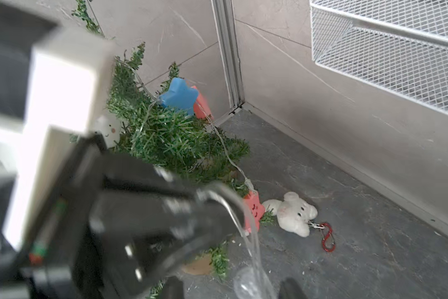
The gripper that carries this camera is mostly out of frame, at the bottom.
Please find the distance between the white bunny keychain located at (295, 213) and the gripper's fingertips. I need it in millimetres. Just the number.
444
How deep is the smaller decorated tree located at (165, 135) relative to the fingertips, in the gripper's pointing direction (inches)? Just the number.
8.9
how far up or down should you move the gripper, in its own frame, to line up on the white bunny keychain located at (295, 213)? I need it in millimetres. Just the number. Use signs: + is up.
-270
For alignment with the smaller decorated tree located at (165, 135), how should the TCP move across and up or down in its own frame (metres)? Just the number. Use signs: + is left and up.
0.083, -0.063
